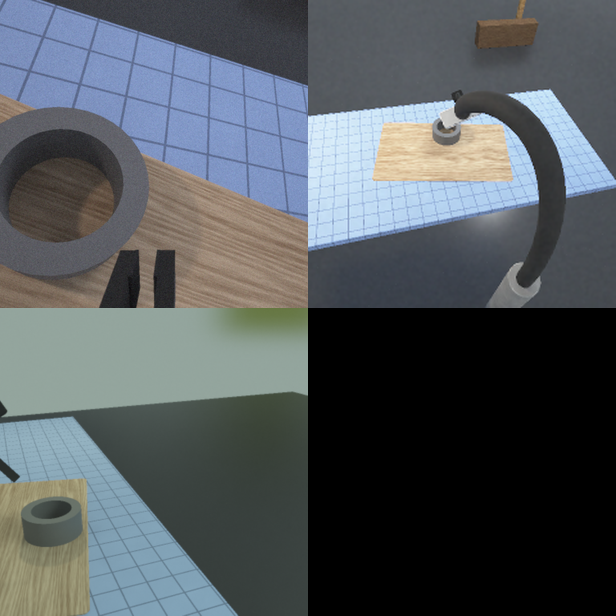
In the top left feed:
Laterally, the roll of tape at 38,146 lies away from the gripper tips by 4 in to the left.
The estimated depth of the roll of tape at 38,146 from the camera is 8 in.
